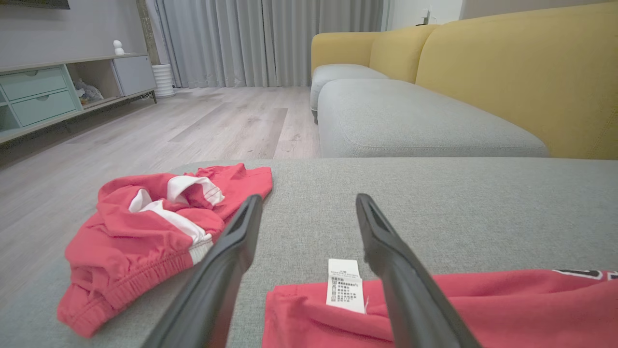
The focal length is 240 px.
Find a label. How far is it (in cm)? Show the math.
Pixel: (346, 285)
Opposite edges: (328, 285), (362, 287)
Span in pixels = √((362 - 328)² + (287 - 285)²) = 34 px
Real span ≈ 2.6 cm
Distance = focal length · real span / span in pixels = 240 · 2.6 / 34 = 18.4 cm
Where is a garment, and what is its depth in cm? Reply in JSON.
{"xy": [483, 309], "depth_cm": 15.1}
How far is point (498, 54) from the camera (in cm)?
81.7
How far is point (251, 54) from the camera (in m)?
3.304
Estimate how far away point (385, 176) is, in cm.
34.2
